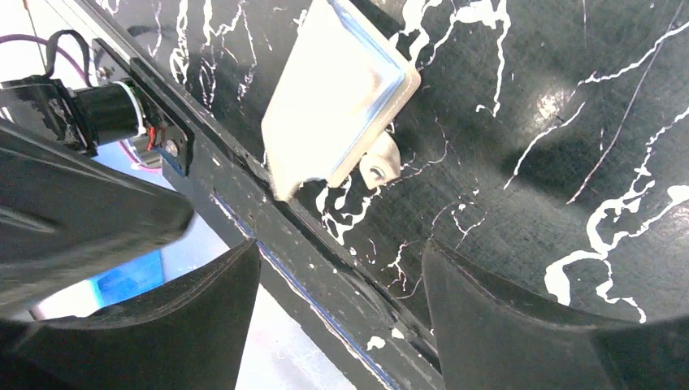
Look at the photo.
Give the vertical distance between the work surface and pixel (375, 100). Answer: approx. 22 mm
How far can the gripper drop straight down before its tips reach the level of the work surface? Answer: approx. 88 mm
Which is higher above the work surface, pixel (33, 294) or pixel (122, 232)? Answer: pixel (33, 294)
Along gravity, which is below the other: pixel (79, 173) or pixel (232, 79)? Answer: pixel (232, 79)
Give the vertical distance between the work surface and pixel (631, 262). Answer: approx. 0 mm
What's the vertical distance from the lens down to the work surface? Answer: approx. 181 mm
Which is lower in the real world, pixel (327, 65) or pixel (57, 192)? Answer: pixel (327, 65)
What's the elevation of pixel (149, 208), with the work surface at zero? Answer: approx. 146 mm
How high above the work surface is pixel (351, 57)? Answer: approx. 23 mm
